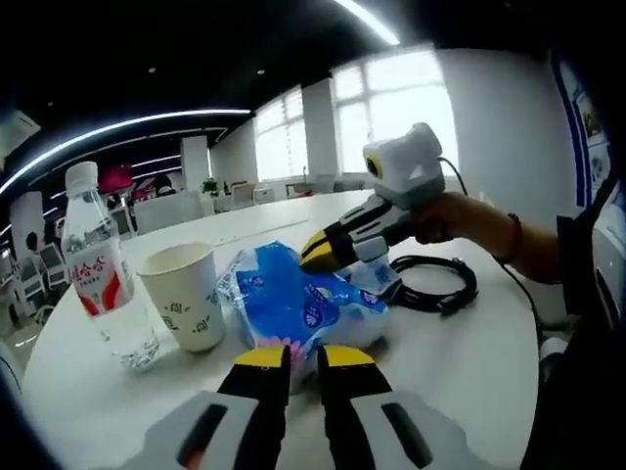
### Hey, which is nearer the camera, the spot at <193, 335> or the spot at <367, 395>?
The spot at <367, 395>.

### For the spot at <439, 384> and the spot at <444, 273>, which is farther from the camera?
The spot at <444, 273>.

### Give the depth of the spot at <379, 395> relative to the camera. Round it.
Approximately 6 cm.

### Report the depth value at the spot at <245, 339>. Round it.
Approximately 17 cm.

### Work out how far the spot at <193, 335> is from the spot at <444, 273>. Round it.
Approximately 31 cm.

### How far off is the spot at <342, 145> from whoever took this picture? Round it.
Approximately 267 cm.

